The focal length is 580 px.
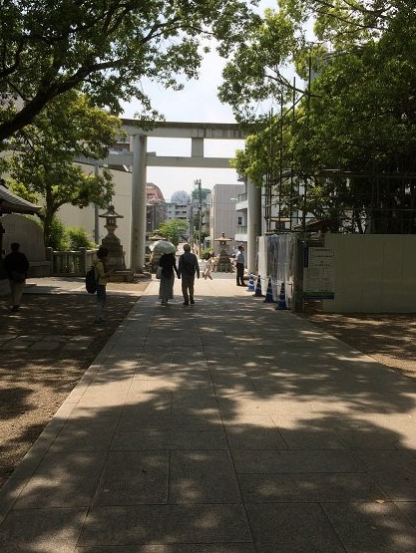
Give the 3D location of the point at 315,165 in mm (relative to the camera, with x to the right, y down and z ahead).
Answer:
(3528, -3625, 18921)

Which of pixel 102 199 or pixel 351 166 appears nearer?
pixel 351 166

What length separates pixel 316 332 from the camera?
36.2 ft

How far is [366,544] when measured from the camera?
3.14 m

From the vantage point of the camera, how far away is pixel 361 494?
3774 mm

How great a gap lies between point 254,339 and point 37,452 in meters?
5.98

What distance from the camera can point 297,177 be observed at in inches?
748

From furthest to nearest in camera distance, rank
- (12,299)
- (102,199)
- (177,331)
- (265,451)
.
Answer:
1. (102,199)
2. (12,299)
3. (177,331)
4. (265,451)

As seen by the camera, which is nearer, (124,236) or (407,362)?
(407,362)

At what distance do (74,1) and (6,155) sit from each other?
2433cm

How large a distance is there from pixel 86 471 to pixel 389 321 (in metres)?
10.1

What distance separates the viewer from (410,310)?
1445 cm

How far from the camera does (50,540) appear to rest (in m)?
3.15

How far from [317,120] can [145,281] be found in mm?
11809

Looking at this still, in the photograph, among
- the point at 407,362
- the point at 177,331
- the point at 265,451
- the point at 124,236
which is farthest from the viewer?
the point at 124,236

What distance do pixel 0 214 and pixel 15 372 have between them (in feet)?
43.8

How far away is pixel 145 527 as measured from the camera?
3293 mm

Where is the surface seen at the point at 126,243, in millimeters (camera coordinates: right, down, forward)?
(-7619, -3069, 54081)

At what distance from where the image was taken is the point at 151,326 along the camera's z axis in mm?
11438

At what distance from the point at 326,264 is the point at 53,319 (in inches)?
257

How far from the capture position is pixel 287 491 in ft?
12.5

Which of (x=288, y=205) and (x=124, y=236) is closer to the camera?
(x=288, y=205)

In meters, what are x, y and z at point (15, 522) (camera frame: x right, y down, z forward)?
(-1.11, 1.42, 3.36)
